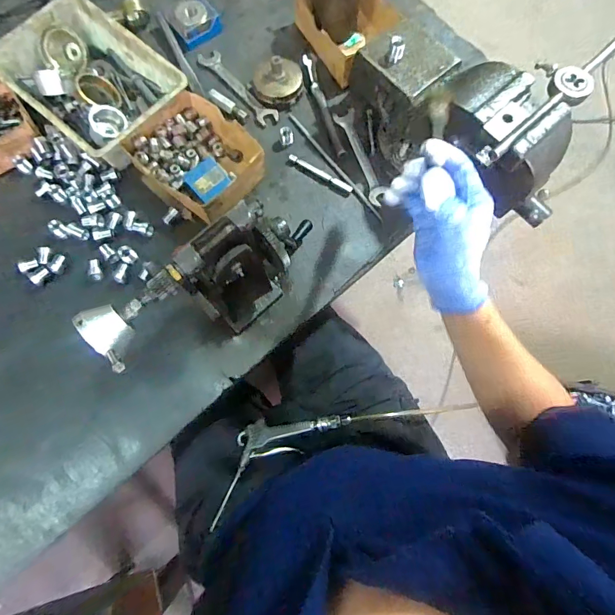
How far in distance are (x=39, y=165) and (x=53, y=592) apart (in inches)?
36.02

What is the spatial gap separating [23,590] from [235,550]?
664mm

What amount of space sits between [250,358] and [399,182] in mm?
288

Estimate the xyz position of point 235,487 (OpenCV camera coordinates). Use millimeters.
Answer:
(-107, 266, 578)

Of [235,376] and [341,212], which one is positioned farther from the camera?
[341,212]

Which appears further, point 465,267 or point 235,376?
point 235,376

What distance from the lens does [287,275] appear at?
55.4 cm

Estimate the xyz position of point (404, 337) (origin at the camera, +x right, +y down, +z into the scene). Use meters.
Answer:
(0.279, 0.085, 1.122)

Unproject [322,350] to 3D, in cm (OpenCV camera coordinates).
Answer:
(2.3, 6.9, 62.9)

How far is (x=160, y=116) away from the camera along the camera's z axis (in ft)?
1.819

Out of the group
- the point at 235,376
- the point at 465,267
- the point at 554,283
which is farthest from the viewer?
the point at 554,283

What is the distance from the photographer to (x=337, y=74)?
607 mm

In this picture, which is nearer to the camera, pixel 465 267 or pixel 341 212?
pixel 465 267

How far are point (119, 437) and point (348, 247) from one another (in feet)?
1.287

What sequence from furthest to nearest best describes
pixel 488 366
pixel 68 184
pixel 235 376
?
pixel 68 184, pixel 235 376, pixel 488 366

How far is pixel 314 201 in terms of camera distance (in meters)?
0.580

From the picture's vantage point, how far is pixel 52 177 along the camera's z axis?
56.5 centimetres

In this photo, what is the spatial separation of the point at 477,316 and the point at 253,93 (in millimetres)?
493

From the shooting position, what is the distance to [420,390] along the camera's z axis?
3.702 ft

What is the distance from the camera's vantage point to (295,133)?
1.994ft

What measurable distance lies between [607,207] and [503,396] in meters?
1.211

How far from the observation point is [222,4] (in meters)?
0.652

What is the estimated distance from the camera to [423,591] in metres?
0.204
